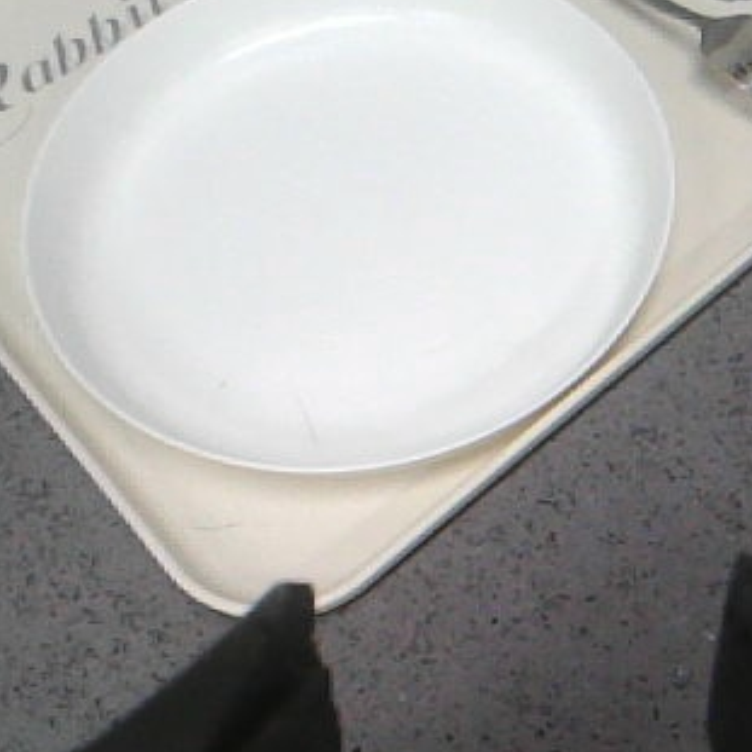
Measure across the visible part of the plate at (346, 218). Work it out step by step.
Actual span ≈ 18.3 cm
Edge pixels: (25, 212), (670, 212)
Apparent span = 670 - 25 = 645 px
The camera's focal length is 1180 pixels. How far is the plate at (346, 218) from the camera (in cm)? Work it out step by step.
Depth = focal length · actual span / apparent span = 1180 · 18.3 / 645 = 33.5 cm
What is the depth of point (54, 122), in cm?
35.1
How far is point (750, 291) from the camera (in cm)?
33.8
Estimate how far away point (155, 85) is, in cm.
36.8
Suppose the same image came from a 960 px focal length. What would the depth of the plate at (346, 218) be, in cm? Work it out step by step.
Depth = focal length · actual span / apparent span = 960 · 18.3 / 645 = 27.2 cm
